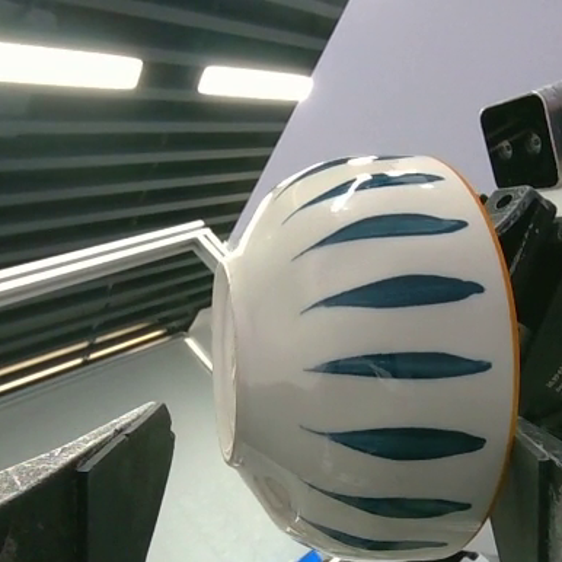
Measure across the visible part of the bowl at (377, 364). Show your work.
True size ≈ 9.1 cm
Edges: (365, 156), (365, 559)
Apparent size = 559 - 156 = 403 px
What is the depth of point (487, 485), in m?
0.118
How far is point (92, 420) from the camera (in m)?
3.398
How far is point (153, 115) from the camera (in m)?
2.390
